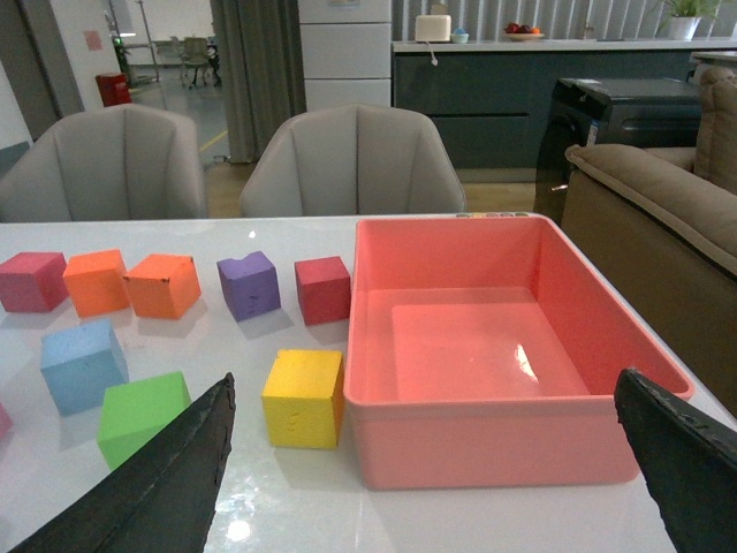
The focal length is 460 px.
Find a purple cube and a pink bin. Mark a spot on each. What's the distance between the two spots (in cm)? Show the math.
Purple cube: at (249, 282), depth: about 55.5 cm
Pink bin: at (492, 345), depth: about 52.4 cm
Gap in the image plane: about 29.5 cm
Depth gap = 55.5 - 52.4 = 3.1 cm
Straight-line distance = sqrt(gap in the image plane^2 + depth gap^2) = sqrt(29.5^2 + 3.1^2) = 29.7 cm
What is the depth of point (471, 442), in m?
0.33
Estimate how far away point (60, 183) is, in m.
1.05
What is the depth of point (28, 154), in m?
1.02
